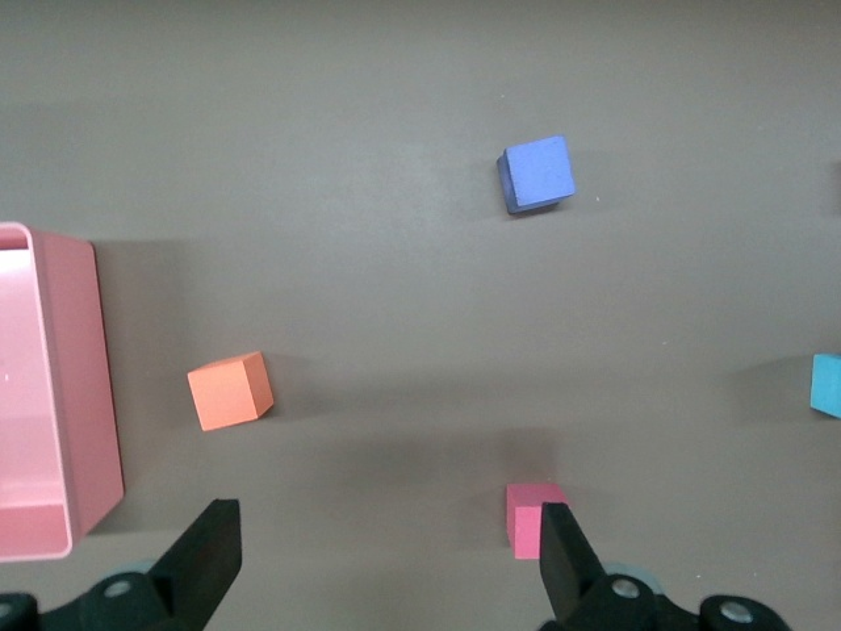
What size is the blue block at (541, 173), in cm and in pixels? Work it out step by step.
Real size ≈ 6.9 cm
Edge pixels: (502, 183), (571, 166)
Size in pixels = √((571 − 502)² + (183 − 166)²) = 71 px
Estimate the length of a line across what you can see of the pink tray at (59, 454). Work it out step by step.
Real size ≈ 31.1 cm
Edge pixels: (61, 237), (61, 556)
Size in pixels = 556 − 237 = 319 px
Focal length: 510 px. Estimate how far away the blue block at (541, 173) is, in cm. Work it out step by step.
Distance from the camera = focal length × real size ÷ size in pixels = 510 × 6.9 ÷ 71 = 49.6 cm
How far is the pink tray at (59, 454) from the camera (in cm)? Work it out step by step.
Distance from the camera = focal length × real size ÷ size in pixels = 510 × 31.1 ÷ 319 = 49.7 cm
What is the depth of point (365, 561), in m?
0.60
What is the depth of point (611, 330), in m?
0.57
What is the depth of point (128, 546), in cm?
59.6
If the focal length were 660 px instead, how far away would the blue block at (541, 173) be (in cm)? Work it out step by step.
Distance from the camera = focal length × real size ÷ size in pixels = 660 × 6.9 ÷ 71 = 64.1 cm
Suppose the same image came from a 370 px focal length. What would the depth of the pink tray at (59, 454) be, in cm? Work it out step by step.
Distance from the camera = focal length × real size ÷ size in pixels = 370 × 31.1 ÷ 319 = 36.1 cm
